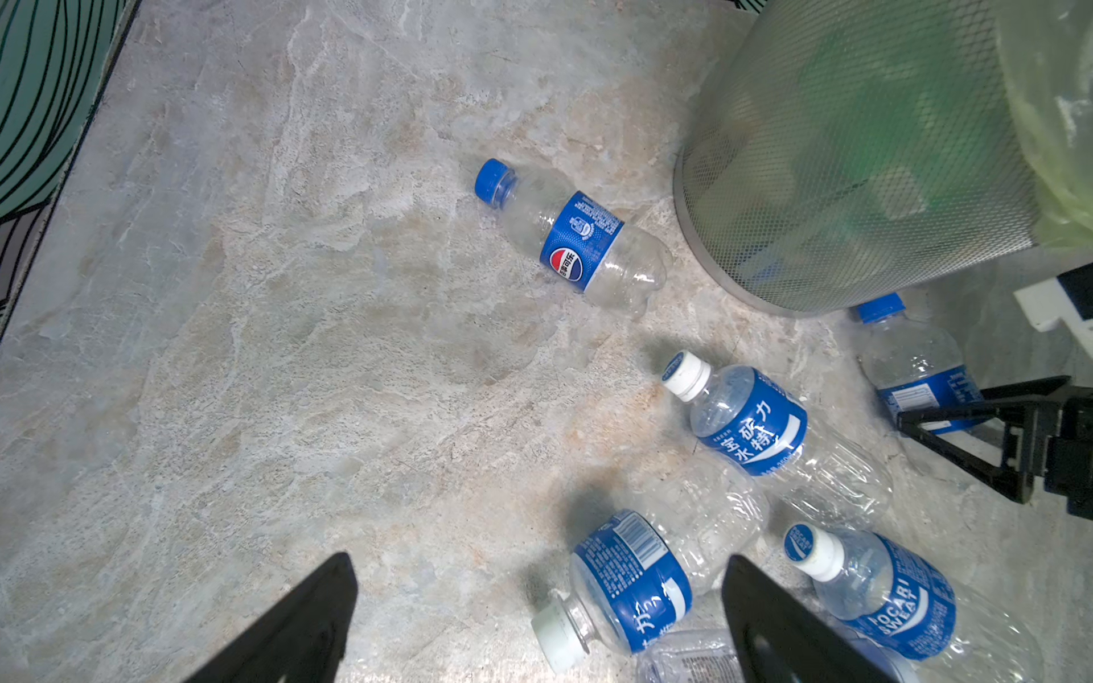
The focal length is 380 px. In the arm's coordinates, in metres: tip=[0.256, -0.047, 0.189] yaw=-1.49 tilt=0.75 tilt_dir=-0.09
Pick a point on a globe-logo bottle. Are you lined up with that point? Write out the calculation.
Globe-logo bottle: pixel (582, 242)
Where the gripper would land if lowered vertically: (492, 504)
Offset right in the picture ≈ 0.055 m
Offset up in the picture ≈ 0.165 m
Picture right, in the arm's axes = (cos(yaw), sin(yaw)) = (cos(-1.49), sin(-1.49)) = (0.081, -0.997)
Picture up, in the arm's axes = (-sin(yaw), cos(yaw)) = (0.997, 0.081)
Move = offset right × picture right + offset up × picture up = 0.055 × (0.081, -0.997) + 0.165 × (0.997, 0.081) = (0.169, -0.041) m
New position = tip + move = (0.256, -0.047) + (0.169, -0.041) = (0.425, -0.088) m
Distance to move = √(0.169² + (-0.041)²) = 0.174 m
Lined up (within 0.02 m)? 0.174 ≥ 0.02, so no
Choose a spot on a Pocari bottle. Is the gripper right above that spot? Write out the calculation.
Pocari bottle: pixel (892, 596)
Where the gripper would land if lowered vertically: (492, 504)
Offset right in the picture ≈ 0.249 m
Offset up in the picture ≈ -0.050 m
Picture right, in the arm's axes = (cos(yaw), sin(yaw)) = (cos(-1.49), sin(-1.49)) = (0.081, -0.997)
Picture up, in the arm's axes = (-sin(yaw), cos(yaw)) = (0.997, 0.081)
Move = offset right × picture right + offset up × picture up = 0.249 × (0.081, -0.997) + (-0.050) × (0.997, 0.081) = (-0.030, -0.252) m
New position = tip + move = (0.256, -0.047) + (-0.030, -0.252) = (0.226, -0.299) m
Distance to move = √((-0.030)² + (-0.252)²) = 0.254 m
Lined up (within 0.02 m)? 0.254 ≥ 0.02, so no
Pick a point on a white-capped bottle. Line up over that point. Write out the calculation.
White-capped bottle: pixel (752, 426)
Where the gripper would land if lowered vertically: (492, 504)
Offset right in the picture ≈ 0.165 m
Offset up in the picture ≈ 0.048 m
Picture right, in the arm's axes = (cos(yaw), sin(yaw)) = (cos(-1.49), sin(-1.49)) = (0.081, -0.997)
Picture up, in the arm's axes = (-sin(yaw), cos(yaw)) = (0.997, 0.081)
Move = offset right × picture right + offset up × picture up = 0.165 × (0.081, -0.997) + 0.048 × (0.997, 0.081) = (0.061, -0.161) m
New position = tip + move = (0.256, -0.047) + (0.061, -0.161) = (0.317, -0.208) m
Distance to move = √(0.061² + (-0.161)²) = 0.172 m
Lined up already (within 0.02 m)? 0.172 ≥ 0.02, so no
